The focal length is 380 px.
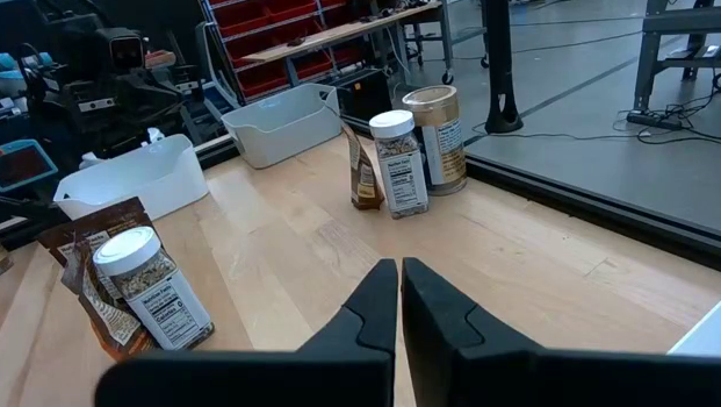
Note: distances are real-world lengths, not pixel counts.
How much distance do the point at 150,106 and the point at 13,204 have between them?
0.308 metres

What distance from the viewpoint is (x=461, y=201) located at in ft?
1.352

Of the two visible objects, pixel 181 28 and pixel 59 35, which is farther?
pixel 181 28

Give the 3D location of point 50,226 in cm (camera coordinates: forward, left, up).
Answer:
(61.8, 51.6, -3.8)

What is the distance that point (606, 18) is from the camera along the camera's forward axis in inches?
170.81

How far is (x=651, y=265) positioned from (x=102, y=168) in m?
0.724

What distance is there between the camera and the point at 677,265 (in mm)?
270

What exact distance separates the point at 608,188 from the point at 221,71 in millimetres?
3346

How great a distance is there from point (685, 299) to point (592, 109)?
2.761 m

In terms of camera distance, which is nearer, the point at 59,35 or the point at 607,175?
the point at 59,35

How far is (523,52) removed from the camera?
4065 mm

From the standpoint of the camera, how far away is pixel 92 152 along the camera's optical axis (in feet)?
2.015

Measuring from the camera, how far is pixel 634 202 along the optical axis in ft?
5.363

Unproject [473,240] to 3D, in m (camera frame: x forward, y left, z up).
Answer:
(0.354, -0.106, -0.035)

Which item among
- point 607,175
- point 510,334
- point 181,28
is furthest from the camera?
point 181,28

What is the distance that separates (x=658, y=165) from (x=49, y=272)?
2.315 meters

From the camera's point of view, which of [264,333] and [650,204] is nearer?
[264,333]

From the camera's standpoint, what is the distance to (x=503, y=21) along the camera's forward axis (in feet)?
7.426

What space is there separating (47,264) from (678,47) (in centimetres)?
342.5

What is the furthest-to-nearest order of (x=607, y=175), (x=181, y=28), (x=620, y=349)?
1. (x=181, y=28)
2. (x=607, y=175)
3. (x=620, y=349)

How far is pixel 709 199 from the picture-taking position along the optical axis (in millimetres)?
1536

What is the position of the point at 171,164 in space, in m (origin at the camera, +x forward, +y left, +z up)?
(0.635, 0.321, 0.066)

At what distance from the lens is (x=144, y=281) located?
0.277 metres
